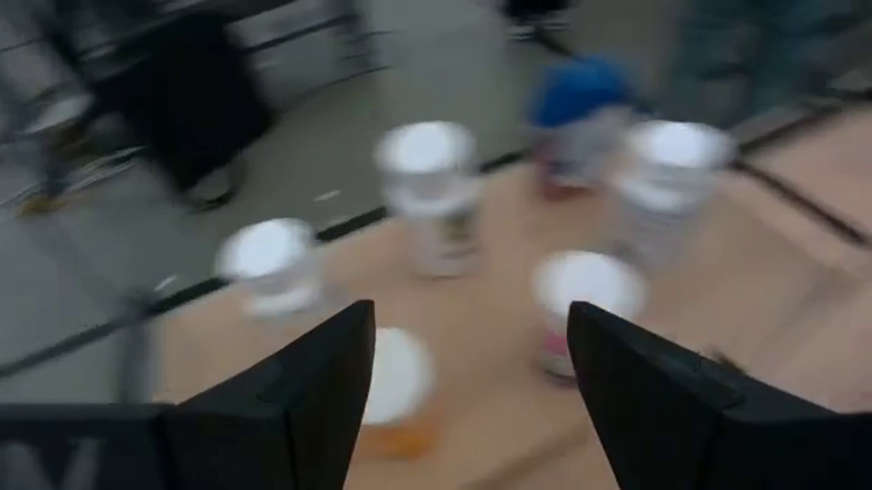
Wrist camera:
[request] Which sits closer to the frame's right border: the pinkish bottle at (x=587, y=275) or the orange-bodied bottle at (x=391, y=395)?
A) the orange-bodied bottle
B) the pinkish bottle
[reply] B
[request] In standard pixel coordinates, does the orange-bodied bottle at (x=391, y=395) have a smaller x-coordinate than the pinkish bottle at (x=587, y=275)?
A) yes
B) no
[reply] A
